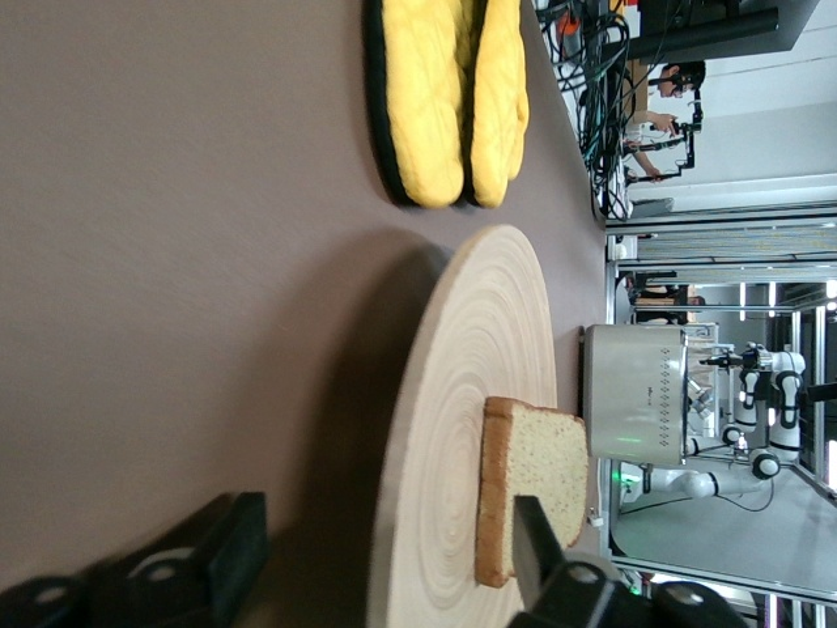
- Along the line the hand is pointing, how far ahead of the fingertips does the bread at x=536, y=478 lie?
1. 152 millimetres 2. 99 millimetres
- 1. 152 millimetres
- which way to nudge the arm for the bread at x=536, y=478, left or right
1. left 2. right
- 2. right
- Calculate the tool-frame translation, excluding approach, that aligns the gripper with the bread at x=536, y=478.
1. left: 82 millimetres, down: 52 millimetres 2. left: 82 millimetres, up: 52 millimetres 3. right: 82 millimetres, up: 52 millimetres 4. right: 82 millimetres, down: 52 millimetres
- 4. right: 82 millimetres, down: 52 millimetres
